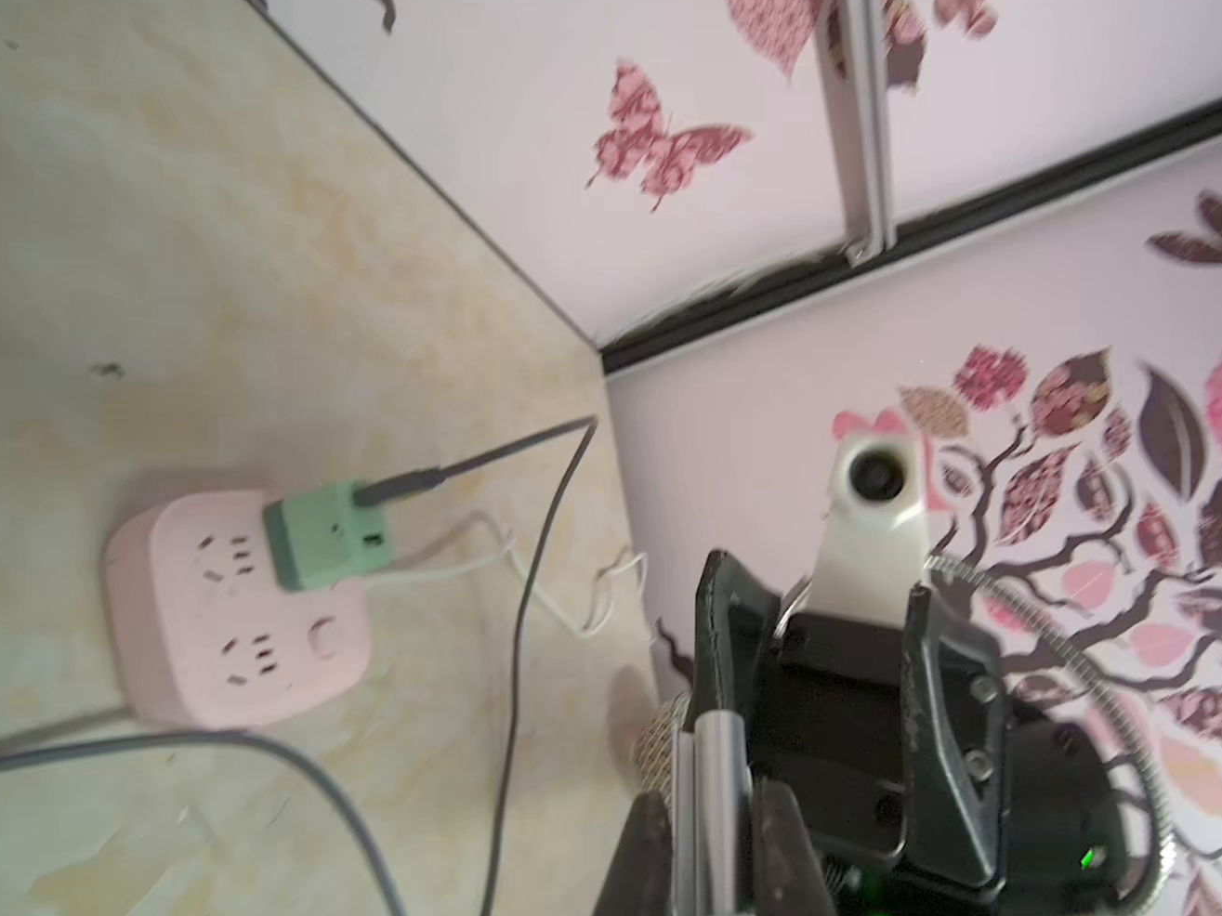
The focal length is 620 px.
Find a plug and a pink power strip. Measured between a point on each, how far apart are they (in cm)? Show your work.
Plug: pixel (331, 537), depth ~ 27.9 cm
Pink power strip: pixel (238, 653), depth ~ 25.8 cm
Gap across the image ~ 5.1 cm
Depth gap = 27.9 - 25.8 = 2.1 cm
Distance = sqrt(gap across the image**2 + depth gap**2) = sqrt(5.1**2 + 2.1**2) = 5.5 cm
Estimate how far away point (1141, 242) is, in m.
0.780
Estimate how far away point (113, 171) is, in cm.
29.4
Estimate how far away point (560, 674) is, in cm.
55.1
